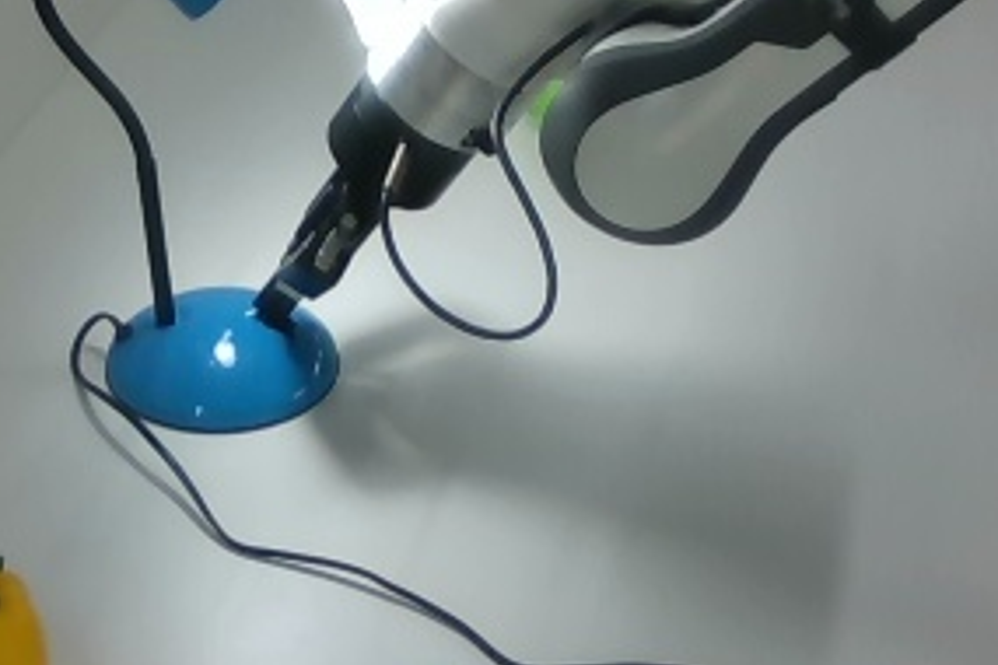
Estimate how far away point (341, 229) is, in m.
1.162
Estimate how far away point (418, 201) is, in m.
1.151
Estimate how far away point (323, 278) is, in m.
1.160
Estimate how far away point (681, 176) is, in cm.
98.1
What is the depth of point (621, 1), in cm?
105.2
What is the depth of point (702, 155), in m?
0.975
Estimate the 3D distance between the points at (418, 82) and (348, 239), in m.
0.108
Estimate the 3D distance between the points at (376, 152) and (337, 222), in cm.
5.0
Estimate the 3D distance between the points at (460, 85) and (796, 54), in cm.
19.1
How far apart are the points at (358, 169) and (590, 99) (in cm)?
18.1
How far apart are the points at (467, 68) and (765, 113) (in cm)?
17.1
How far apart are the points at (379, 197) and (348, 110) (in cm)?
5.0
